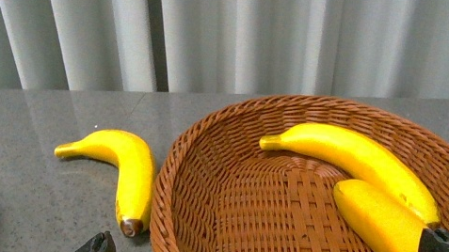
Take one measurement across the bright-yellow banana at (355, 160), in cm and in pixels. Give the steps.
Real span ~ 15.7 cm
Endpoints: (287, 130), (431, 195)
Span in the image = sqrt((431 - 287)**2 + (195 - 130)**2) = 158 px
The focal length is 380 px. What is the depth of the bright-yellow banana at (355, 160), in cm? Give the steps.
Distance from the camera = focal length * real span / span in the image = 380 * 15.7 / 158 = 37.8 cm
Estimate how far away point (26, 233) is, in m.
0.332
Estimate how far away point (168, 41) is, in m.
0.609
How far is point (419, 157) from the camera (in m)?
0.357
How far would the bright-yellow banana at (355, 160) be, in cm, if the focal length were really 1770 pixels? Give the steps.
Distance from the camera = focal length * real span / span in the image = 1770 * 15.7 / 158 = 175.9 cm
